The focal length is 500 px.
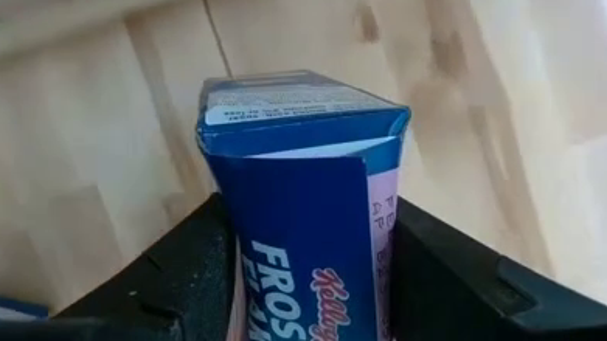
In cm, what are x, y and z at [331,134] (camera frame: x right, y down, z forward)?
(0.5, -0.6, 8.9)

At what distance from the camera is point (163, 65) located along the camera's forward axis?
0.268 metres

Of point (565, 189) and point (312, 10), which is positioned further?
point (565, 189)

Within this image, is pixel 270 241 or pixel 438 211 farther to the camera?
pixel 438 211

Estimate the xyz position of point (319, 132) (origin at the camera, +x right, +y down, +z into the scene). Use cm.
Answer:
(0.3, -0.7, 8.9)

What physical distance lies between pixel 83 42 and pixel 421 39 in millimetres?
187

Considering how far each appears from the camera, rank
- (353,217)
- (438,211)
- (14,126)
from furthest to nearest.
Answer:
(438,211), (14,126), (353,217)

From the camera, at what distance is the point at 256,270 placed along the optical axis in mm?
92

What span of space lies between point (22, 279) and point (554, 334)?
284mm

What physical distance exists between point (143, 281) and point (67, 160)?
227 millimetres

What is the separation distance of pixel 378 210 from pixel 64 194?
0.752 feet

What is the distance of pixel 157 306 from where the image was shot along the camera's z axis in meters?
0.061

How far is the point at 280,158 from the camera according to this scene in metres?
0.086

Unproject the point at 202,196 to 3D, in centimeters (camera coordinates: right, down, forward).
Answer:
(-5.6, 1.4, 27.9)

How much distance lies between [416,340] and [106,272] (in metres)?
0.230

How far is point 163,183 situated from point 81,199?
1.79 inches

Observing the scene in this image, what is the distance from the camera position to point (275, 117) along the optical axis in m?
0.092

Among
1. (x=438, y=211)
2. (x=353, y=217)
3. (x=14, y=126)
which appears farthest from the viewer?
(x=438, y=211)

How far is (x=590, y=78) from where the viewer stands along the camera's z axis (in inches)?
11.82

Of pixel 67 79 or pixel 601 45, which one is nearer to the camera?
pixel 67 79

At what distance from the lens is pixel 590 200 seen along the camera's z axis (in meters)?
0.309

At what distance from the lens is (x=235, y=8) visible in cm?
26.9

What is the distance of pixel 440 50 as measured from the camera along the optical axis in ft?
0.943
